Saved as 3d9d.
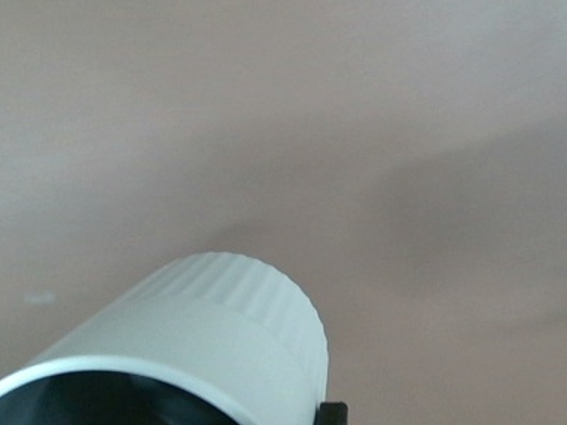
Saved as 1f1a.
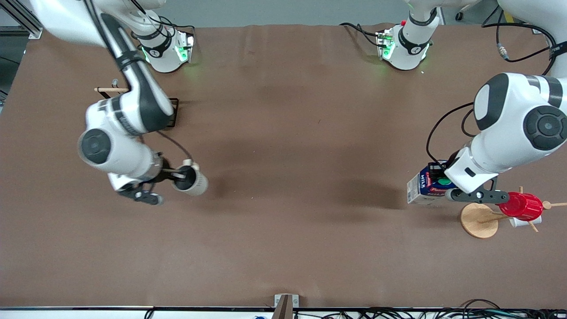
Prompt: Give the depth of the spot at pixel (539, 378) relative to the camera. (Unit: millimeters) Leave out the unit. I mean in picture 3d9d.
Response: 318

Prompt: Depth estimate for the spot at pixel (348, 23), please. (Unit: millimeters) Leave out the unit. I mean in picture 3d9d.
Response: 291

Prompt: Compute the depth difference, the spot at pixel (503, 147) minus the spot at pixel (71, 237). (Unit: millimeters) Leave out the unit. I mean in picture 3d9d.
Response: -56

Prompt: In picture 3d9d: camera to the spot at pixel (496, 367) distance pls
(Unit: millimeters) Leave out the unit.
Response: 321

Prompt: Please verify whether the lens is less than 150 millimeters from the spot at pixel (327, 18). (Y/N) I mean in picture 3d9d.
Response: N

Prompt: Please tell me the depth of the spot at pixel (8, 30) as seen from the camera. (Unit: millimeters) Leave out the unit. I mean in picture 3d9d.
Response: 324

